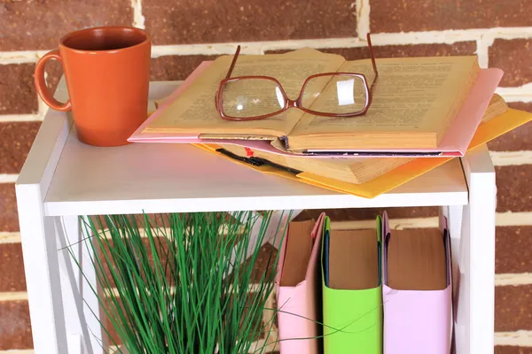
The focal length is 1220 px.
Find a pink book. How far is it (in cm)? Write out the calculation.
Position in the image: (444, 149)
Edges: (133, 133), (481, 119)
Size in the image = sqrt((481 - 133)^2 + (133 - 119)^2) = 348 px
True size ≈ 30.2 cm
Distance from the camera = focal length * true size / size in the image = 1220 * 30.2 / 348 = 105.9 cm
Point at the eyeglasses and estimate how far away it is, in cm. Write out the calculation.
Position in the image: (277, 99)
Edges: (215, 99), (371, 90)
Size in the image = sqrt((371 - 215)^2 + (99 - 90)^2) = 156 px
True size ≈ 14.0 cm
Distance from the camera = focal length * true size / size in the image = 1220 * 14.0 / 156 = 109.5 cm
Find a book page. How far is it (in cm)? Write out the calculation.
Position in the image: (207, 86)
Edges: (143, 132), (343, 59)
Size in the image = sqrt((343 - 143)^2 + (132 - 59)^2) = 213 px
True size ≈ 19.6 cm
Distance from the camera = focal length * true size / size in the image = 1220 * 19.6 / 213 = 112.3 cm
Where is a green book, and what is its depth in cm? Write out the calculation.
Position in the image: (352, 289)
Edges: (352, 231), (354, 353)
Size in the image = sqrt((354 - 352)^2 + (353 - 231)^2) = 122 px
True size ≈ 11.6 cm
Distance from the camera = focal length * true size / size in the image = 1220 * 11.6 / 122 = 116.0 cm
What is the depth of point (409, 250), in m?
1.185
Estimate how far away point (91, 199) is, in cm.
103.5
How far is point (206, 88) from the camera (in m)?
1.140
